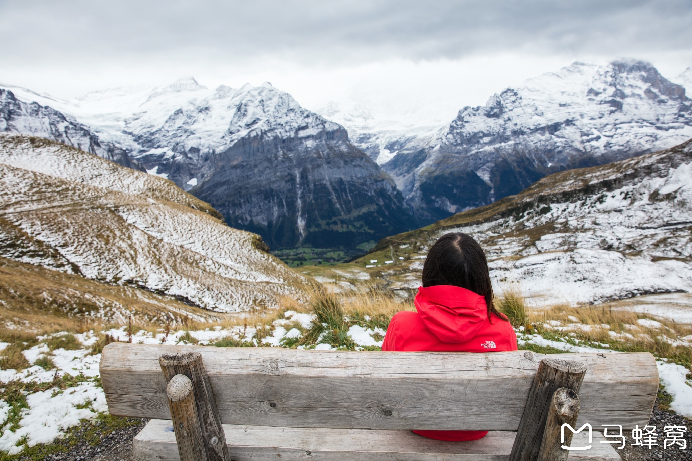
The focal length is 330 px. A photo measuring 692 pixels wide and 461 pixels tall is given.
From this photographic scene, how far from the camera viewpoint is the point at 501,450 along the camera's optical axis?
288 centimetres

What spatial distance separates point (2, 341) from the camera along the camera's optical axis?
25.5 feet

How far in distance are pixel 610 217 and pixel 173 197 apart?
87.2 meters

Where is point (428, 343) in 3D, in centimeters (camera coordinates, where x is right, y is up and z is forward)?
(76, -104, 304)

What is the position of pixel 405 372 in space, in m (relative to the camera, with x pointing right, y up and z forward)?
(0.44, -1.06, 2.47)

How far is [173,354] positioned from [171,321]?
1663 cm

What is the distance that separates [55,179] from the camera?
31.8 meters

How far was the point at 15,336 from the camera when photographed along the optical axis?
817 cm

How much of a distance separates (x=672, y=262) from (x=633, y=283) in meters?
6.53

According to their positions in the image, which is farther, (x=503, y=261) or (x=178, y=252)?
(x=503, y=261)

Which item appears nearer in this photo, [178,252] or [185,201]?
[178,252]

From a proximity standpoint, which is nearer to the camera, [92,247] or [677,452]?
[677,452]

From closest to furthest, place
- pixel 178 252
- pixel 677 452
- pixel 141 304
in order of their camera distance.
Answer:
pixel 677 452, pixel 141 304, pixel 178 252

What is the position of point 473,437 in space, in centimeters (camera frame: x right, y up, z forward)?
(119, -192, 307)

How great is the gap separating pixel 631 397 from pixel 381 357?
1919mm

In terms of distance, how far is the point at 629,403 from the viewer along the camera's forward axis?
2533mm

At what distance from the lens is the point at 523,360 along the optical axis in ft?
8.03

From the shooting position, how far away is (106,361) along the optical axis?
2.70 meters

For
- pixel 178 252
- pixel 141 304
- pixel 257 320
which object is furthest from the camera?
pixel 178 252

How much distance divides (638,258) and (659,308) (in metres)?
23.0

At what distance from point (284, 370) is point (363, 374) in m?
0.60

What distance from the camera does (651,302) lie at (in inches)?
757

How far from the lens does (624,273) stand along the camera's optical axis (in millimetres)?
29922
